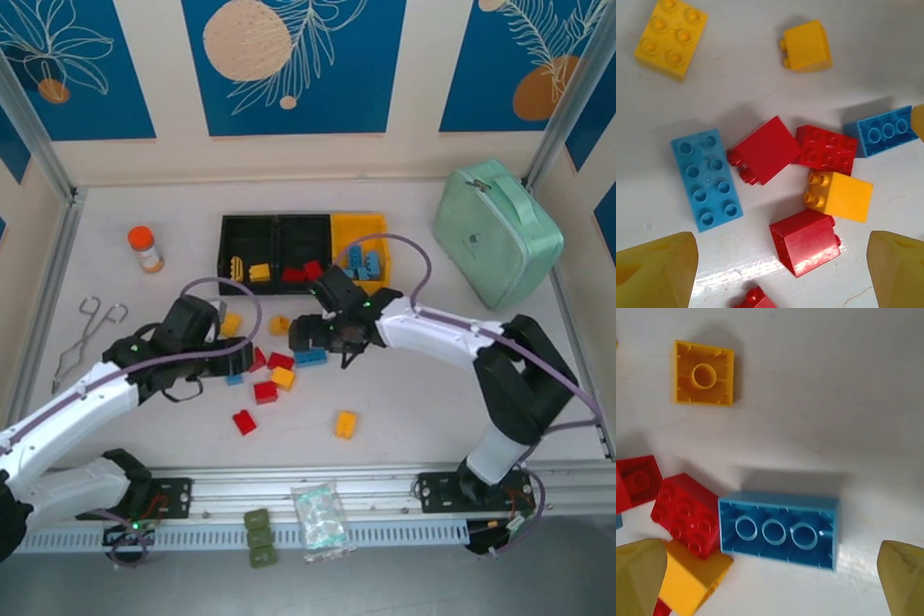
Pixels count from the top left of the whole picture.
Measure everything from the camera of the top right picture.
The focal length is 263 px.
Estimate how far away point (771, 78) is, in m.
0.214
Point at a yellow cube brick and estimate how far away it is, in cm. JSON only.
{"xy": [839, 195], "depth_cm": 19.4}
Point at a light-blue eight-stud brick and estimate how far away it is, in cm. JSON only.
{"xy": [707, 180], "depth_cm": 17.4}
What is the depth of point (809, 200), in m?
0.207
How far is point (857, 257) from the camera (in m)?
0.234
